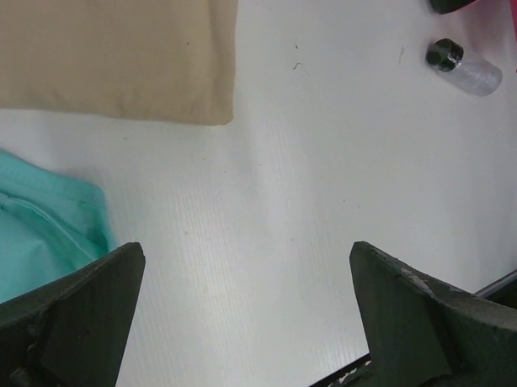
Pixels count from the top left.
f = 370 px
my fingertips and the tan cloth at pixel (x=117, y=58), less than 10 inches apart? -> yes
